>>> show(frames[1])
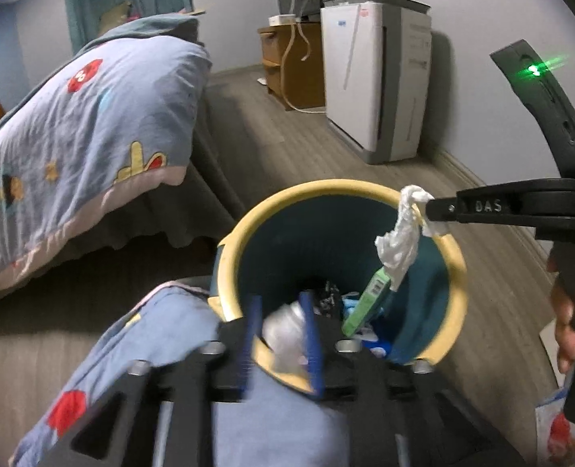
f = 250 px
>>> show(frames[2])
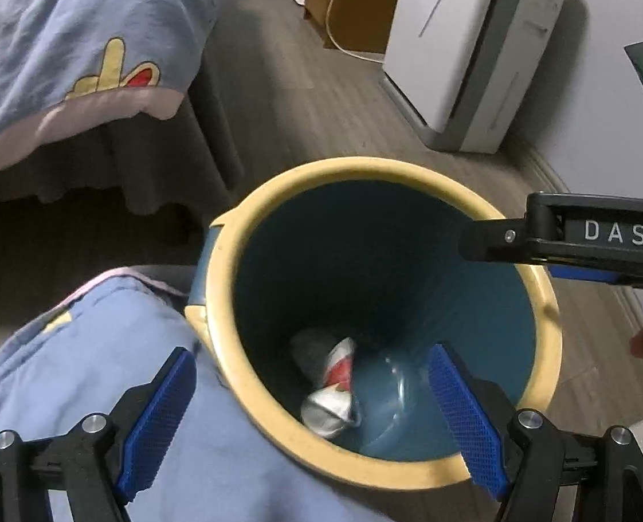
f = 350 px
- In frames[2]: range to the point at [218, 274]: 21.0 cm.
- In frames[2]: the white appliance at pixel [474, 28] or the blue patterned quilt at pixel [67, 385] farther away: The white appliance.
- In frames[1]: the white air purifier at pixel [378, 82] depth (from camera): 60.5 cm.
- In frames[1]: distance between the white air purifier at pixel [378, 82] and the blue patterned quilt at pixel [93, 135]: 72.2 cm.
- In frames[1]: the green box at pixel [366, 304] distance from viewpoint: 30.5 cm.
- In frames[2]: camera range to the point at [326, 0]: 102.1 cm.
